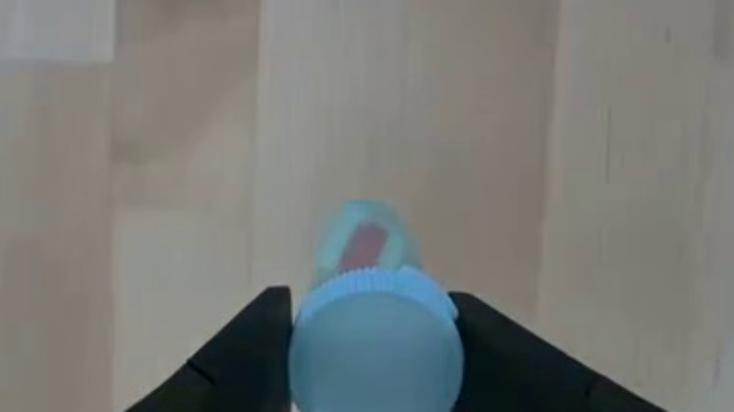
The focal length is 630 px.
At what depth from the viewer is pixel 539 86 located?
202 mm

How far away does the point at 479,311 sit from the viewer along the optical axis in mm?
96

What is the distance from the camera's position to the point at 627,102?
203mm

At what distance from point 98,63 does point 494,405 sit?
17.6 cm

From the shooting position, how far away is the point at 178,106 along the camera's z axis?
203 millimetres

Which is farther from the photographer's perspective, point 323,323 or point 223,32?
point 223,32

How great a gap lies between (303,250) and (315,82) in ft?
0.178

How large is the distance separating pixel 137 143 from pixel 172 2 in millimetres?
47

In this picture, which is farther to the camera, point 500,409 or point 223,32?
point 223,32

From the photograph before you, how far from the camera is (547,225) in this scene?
0.205 meters

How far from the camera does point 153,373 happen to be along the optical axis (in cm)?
20.9

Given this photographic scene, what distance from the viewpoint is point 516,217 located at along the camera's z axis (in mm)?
205

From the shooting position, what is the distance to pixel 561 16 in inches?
7.91

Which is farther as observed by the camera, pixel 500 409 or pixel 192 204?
pixel 192 204

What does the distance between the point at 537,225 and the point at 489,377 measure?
0.130 meters

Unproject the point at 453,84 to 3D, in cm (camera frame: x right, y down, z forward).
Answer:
(2.7, -3.8, 20.2)

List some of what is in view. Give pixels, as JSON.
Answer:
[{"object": "small medicine bottle", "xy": [362, 247]}]

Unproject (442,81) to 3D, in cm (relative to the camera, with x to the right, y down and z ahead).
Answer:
(2.3, -3.9, 20.2)
